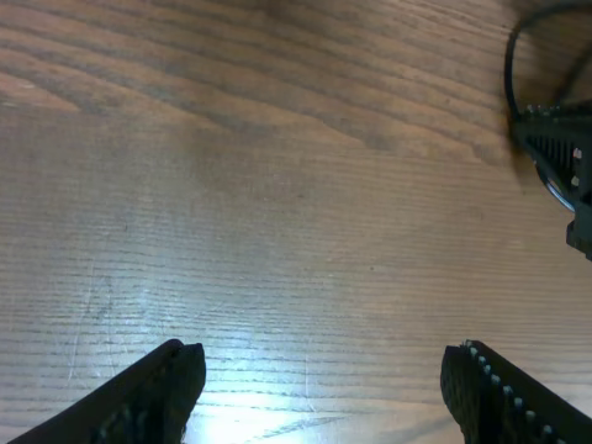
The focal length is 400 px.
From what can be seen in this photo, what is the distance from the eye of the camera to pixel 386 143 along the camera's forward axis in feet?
0.839

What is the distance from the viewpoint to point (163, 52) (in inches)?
8.81

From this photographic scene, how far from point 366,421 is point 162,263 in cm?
17.6

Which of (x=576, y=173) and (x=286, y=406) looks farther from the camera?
(x=286, y=406)

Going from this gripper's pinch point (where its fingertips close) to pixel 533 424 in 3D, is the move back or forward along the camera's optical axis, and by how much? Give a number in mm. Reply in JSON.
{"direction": "back", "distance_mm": 33}

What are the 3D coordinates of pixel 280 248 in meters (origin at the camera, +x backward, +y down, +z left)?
(-0.249, 0.016, 0.009)

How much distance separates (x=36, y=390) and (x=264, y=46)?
23.2 cm

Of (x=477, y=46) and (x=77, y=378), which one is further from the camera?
(x=477, y=46)

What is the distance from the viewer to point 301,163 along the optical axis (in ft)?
0.808

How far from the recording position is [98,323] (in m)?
0.233

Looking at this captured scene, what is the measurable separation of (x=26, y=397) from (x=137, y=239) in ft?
0.344

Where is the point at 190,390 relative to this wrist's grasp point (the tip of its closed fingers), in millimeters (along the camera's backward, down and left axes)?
(-6, 8, 33)

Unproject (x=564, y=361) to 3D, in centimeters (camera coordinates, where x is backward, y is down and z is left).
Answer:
(-30.7, 11.4, -21.9)

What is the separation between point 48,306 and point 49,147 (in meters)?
0.086

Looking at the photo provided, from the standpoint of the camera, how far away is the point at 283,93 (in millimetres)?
239

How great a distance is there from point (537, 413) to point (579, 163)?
205 millimetres

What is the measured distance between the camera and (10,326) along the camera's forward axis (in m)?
0.225

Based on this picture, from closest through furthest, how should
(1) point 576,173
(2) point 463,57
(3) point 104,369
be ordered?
(1) point 576,173 → (3) point 104,369 → (2) point 463,57

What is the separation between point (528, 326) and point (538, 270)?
0.044m

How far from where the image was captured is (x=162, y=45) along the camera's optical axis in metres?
0.223

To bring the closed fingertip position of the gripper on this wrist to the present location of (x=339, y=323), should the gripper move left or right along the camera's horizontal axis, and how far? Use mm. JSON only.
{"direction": "right", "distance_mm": 23}

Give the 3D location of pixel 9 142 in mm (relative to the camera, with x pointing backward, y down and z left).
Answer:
(-215, -41, 146)

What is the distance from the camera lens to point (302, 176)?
0.811 feet

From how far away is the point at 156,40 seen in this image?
0.222 meters

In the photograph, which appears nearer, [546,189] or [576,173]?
[576,173]

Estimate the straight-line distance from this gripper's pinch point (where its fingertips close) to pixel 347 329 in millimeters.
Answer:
176

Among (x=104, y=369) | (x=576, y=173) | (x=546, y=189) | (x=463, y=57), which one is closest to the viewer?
(x=576, y=173)
